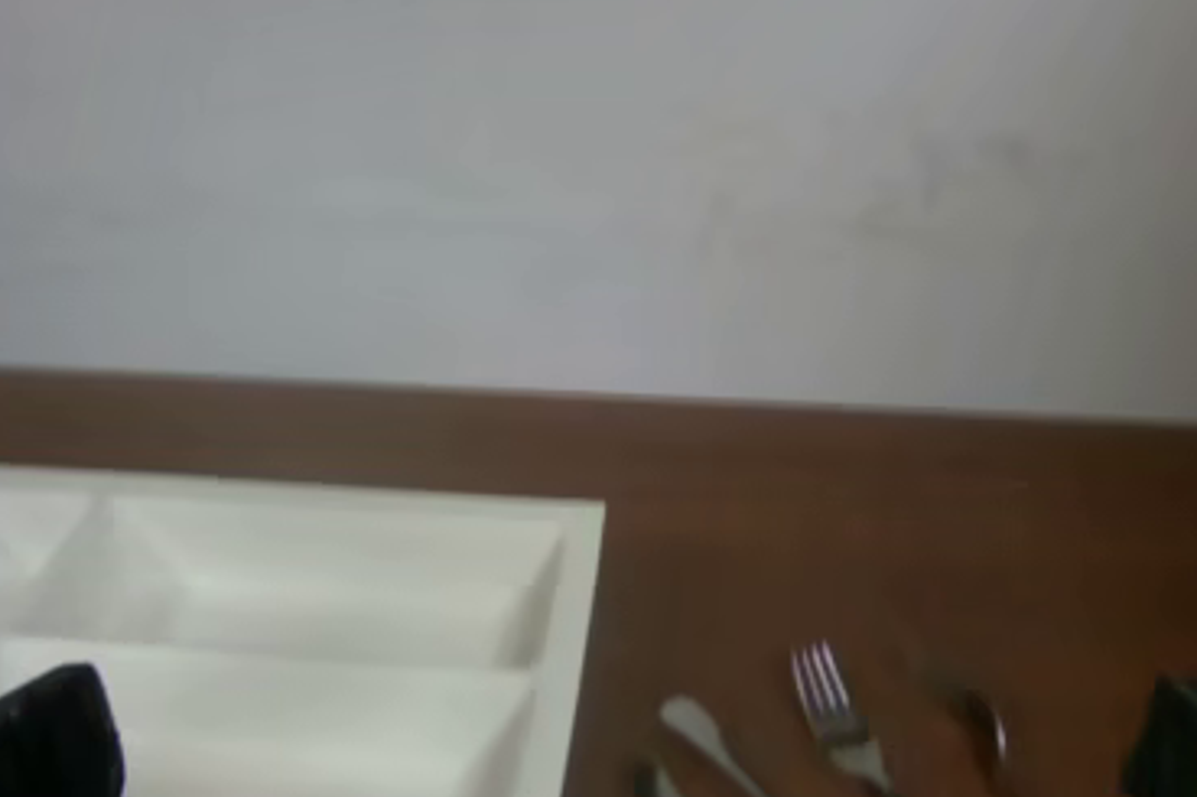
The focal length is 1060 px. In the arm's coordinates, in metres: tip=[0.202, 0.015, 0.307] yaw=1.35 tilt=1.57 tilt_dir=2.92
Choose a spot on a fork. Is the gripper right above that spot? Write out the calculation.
Fork: pixel (840, 727)
Going straight down, the gripper lands: below the image
Offset right in the image ≈ 0.078 m
Offset up in the image ≈ 0.297 m
Image right, in the arm's axes = (cos(yaw), sin(yaw)) = (cos(1.35), sin(1.35)) = (0.219, 0.976)
Image up, in the arm's axes = (-sin(yaw), cos(yaw)) = (-0.976, 0.219)
Move = offset right × image right + offset up × image up = 0.078 × (0.219, 0.976) + 0.297 × (-0.976, 0.219) = (-0.273, 0.141) m
Target = tip + move = (0.202, 0.015) + (-0.273, 0.141) = (-0.071, 0.156) m
Length of the move = √((-0.273)² + 0.141²) = 0.307 m
Lined up (within 0.02 m)? 0.307 ≥ 0.02, so no
